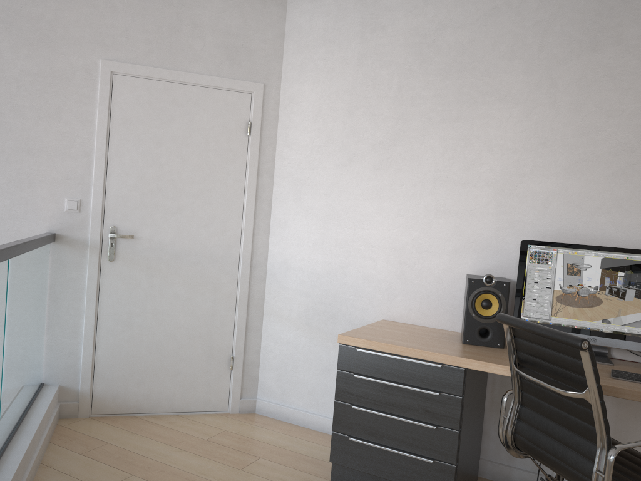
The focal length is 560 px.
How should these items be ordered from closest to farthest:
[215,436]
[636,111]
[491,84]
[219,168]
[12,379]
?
[12,379], [636,111], [491,84], [215,436], [219,168]

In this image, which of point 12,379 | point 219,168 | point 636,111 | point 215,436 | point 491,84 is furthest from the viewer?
point 219,168

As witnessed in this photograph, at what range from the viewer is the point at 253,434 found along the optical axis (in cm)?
330

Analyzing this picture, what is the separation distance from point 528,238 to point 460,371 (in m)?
0.86

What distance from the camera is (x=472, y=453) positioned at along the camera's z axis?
8.94ft

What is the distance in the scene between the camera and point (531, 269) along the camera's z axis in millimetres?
2704

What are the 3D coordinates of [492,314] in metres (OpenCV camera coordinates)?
(0.84, 0.36, 2.70)

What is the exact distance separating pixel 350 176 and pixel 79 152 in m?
1.60

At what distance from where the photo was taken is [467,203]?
3.02 metres

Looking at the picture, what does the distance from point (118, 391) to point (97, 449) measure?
509mm

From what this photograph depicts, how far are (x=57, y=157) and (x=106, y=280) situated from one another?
2.53 feet

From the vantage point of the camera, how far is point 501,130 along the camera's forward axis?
2935 mm

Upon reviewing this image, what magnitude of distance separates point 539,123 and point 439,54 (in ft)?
2.22

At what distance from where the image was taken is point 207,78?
3.43m

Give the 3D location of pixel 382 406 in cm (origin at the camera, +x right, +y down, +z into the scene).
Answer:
(29, 78, 261)

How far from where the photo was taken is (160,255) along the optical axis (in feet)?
11.2

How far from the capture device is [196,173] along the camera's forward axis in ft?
11.3

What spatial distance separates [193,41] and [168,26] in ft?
0.55

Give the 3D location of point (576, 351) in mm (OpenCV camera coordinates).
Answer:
(855, 372, 1857)

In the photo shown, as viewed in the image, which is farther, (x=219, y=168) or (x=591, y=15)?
(x=219, y=168)

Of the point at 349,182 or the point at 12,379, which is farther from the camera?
the point at 349,182

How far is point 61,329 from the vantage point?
10.8 feet

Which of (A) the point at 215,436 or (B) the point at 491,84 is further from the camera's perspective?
(A) the point at 215,436
